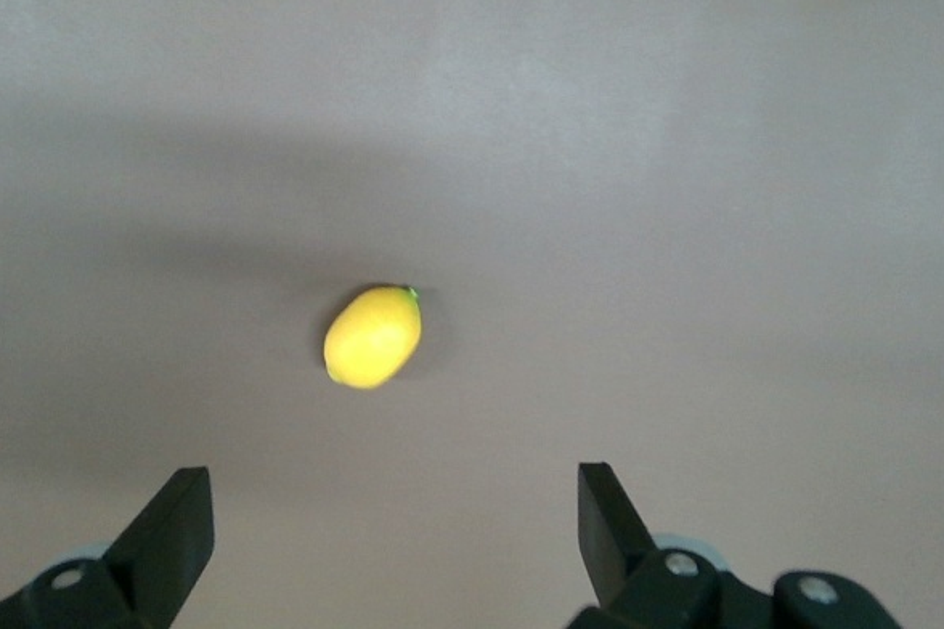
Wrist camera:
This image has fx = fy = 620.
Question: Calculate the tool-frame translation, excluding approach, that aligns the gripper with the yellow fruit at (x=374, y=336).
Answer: left: 3.2 centimeters, then down: 4.0 centimeters

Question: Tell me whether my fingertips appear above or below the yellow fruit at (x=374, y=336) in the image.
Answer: below

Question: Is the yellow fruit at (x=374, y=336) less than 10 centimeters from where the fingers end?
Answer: no

